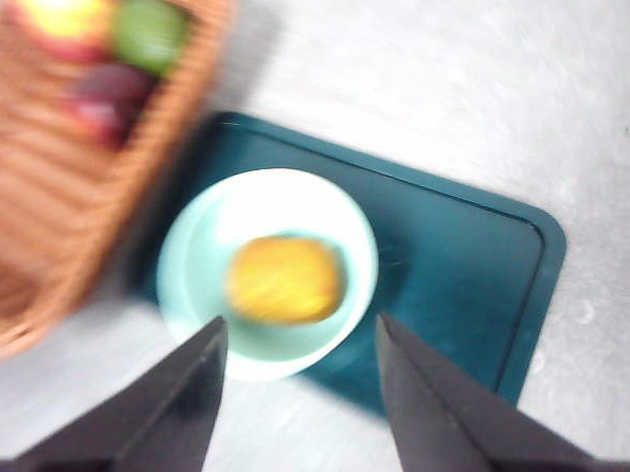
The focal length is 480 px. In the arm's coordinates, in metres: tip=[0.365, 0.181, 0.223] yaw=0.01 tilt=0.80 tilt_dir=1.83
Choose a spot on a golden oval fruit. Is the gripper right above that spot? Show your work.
Golden oval fruit: at (150, 36)
Spot straight below the gripper: (375, 381)
Offset right in the image ~ -0.137 m
Offset up in the image ~ 0.226 m
Image right, in the arm's axes = (cos(yaw), sin(yaw)) = (cos(0.01), sin(0.01)) = (1.000, 0.010)
Image up, in the arm's axes = (-sin(yaw), cos(yaw)) = (-0.010, 1.000)
Move = offset right * image right + offset up * image up = -0.137 * (1.000, 0.010) + 0.226 * (-0.010, 1.000) = (-0.139, 0.225) m
New position = tip + move = (0.365, 0.181) + (-0.139, 0.225) = (0.226, 0.406) m
Length of the move = sqrt((-0.139)**2 + 0.225**2) = 0.264 m
Lined up (within 0.02 m)? 0.264 >= 0.02, so no
